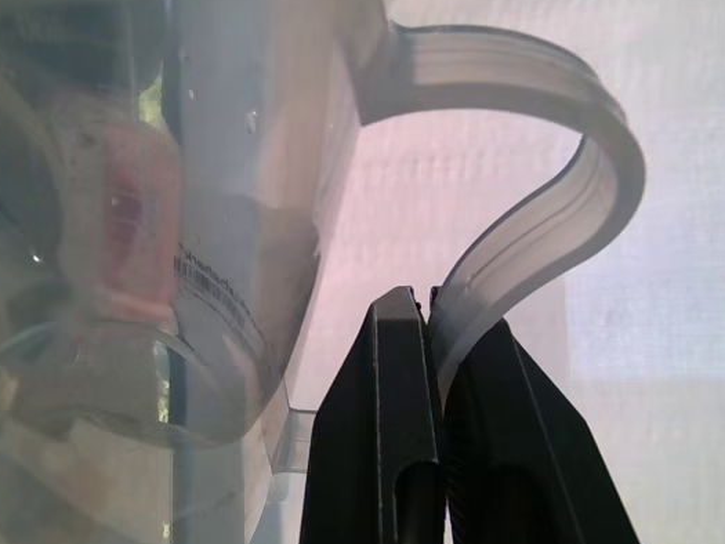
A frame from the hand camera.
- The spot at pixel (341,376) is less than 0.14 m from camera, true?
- Yes.
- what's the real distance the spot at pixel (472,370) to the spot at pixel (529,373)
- That's roughly 0.007 m.
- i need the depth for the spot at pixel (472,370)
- 0.072 m.
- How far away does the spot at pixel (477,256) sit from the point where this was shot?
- The camera is 0.080 m from the spot at pixel (477,256).
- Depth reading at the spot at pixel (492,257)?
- Estimated at 0.079 m.
